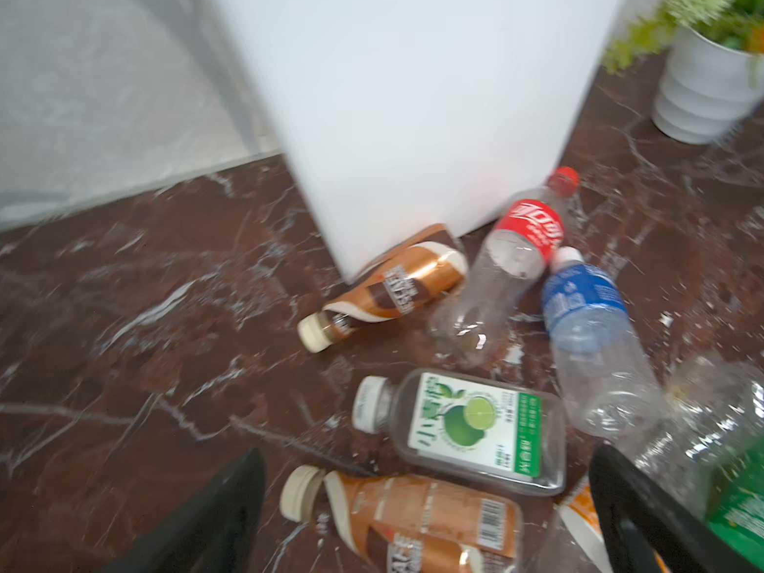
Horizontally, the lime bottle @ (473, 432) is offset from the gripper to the right.
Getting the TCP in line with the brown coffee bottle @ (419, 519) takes 0.004 m left and 0.125 m down.
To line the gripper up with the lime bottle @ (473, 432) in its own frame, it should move 0.035 m right and 0.115 m down.
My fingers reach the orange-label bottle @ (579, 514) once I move 0.101 m right, 0.141 m down and 0.067 m forward.
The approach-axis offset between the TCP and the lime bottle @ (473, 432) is 0.107 m.
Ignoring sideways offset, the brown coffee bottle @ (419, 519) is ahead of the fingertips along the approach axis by 0.057 m.
